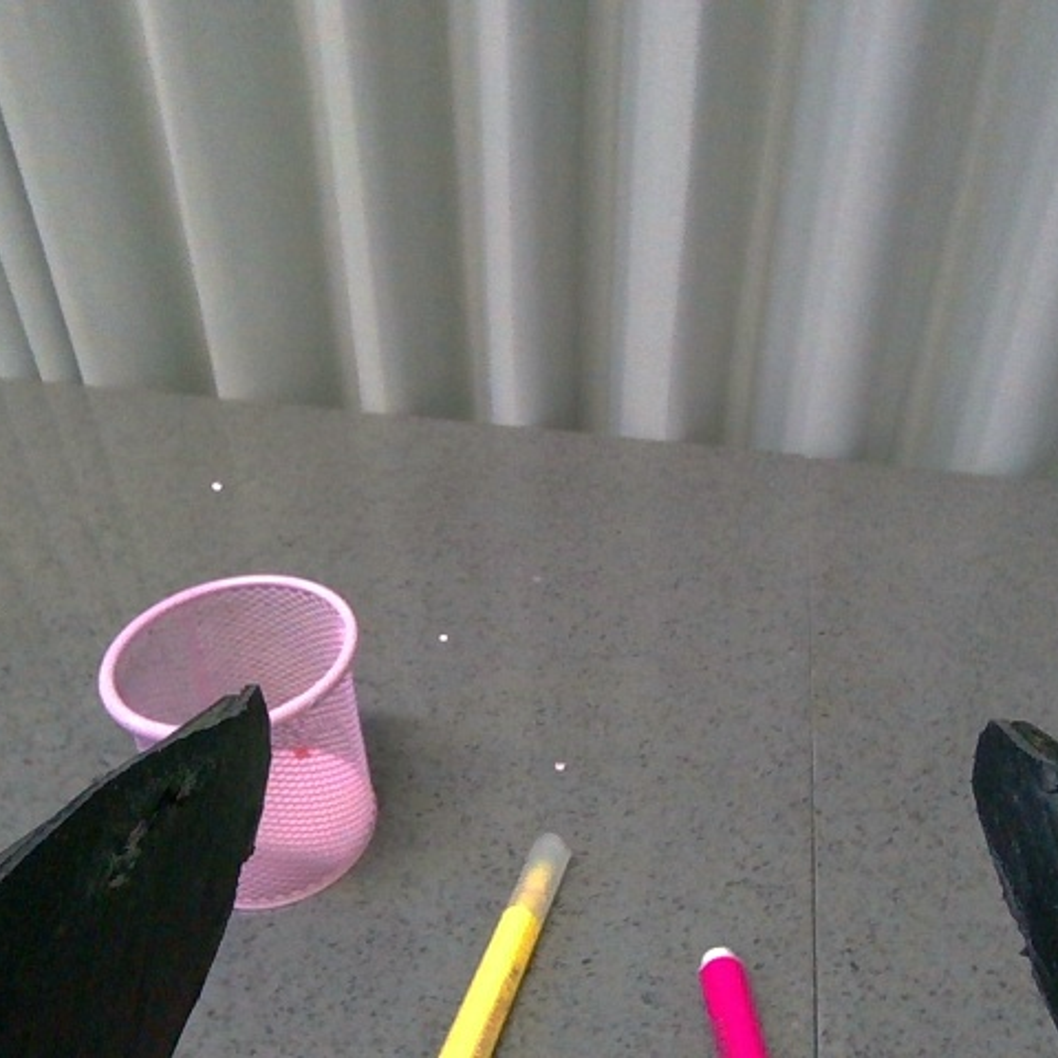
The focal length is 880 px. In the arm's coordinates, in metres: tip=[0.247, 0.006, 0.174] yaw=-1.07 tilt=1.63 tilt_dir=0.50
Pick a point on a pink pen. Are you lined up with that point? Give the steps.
Pink pen: at (721, 970)
Going straight down, the gripper lands: below the picture
Error right in the picture: about 0.044 m
Error up in the picture: about 0.122 m
Picture right, in the arm's axes = (cos(yaw), sin(yaw)) = (cos(-1.07), sin(-1.07)) = (0.480, -0.877)
Picture up, in the arm's axes = (-sin(yaw), cos(yaw)) = (0.877, 0.480)
Move = error right * picture right + error up * picture up = 0.044 * (0.480, -0.877) + 0.122 * (0.877, 0.480) = (0.128, 0.020) m
Target = tip + move = (0.247, 0.006) + (0.128, 0.020) = (0.375, 0.026) m
Length of the move = sqrt(0.128^2 + 0.020^2) = 0.130 m
Lined up (within 0.02 m)? 0.130 >= 0.02, so no
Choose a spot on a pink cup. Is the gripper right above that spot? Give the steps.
Pink cup: at (281, 633)
Going straight down, the gripper lands: below the picture
Error right in the picture: about -0.121 m
Error up in the picture: about 0.217 m
Picture right, in the arm's axes = (cos(yaw), sin(yaw)) = (cos(-1.07), sin(-1.07)) = (0.480, -0.877)
Picture up, in the arm's axes = (-sin(yaw), cos(yaw)) = (0.877, 0.480)
Move = error right * picture right + error up * picture up = -0.121 * (0.480, -0.877) + 0.217 * (0.877, 0.480) = (0.132, 0.210) m
Target = tip + move = (0.247, 0.006) + (0.132, 0.210) = (0.379, 0.216) m
Length of the move = sqrt(0.132^2 + 0.210^2) = 0.248 m
Lined up (within 0.02 m)? 0.248 >= 0.02, so no
